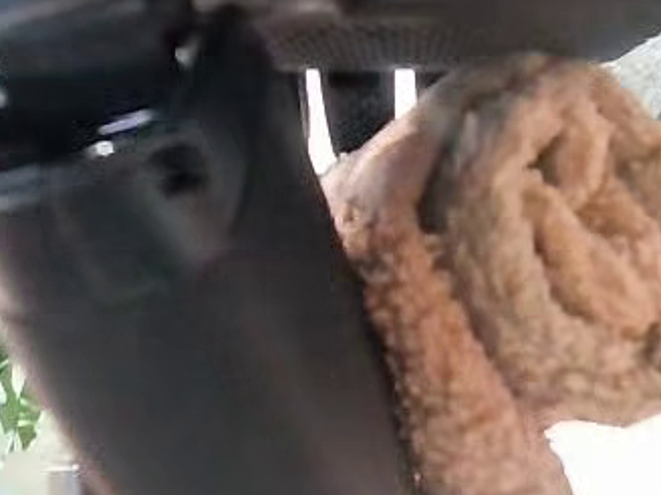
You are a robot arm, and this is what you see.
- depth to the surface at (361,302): 8 cm
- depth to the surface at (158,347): 7 cm
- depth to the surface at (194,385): 7 cm
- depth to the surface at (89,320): 6 cm
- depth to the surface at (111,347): 6 cm
